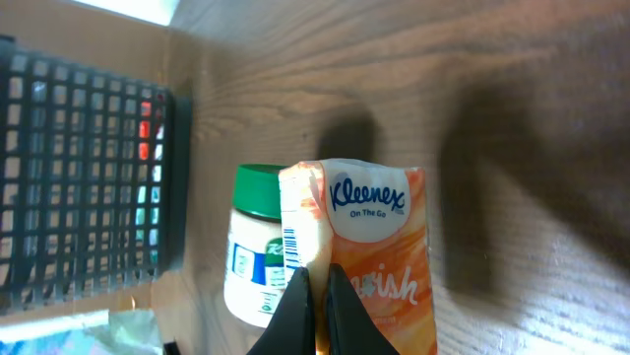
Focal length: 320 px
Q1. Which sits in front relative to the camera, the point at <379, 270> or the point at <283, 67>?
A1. point at <379, 270>

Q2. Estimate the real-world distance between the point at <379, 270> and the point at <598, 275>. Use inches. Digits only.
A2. 2.6

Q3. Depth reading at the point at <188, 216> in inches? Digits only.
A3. 21.9

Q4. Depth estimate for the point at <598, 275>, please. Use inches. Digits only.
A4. 3.9

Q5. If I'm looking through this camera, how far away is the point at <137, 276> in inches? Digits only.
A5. 21.0

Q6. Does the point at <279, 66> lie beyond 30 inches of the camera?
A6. no

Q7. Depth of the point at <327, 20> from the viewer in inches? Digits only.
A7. 9.0

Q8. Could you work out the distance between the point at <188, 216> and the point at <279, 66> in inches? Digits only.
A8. 14.4

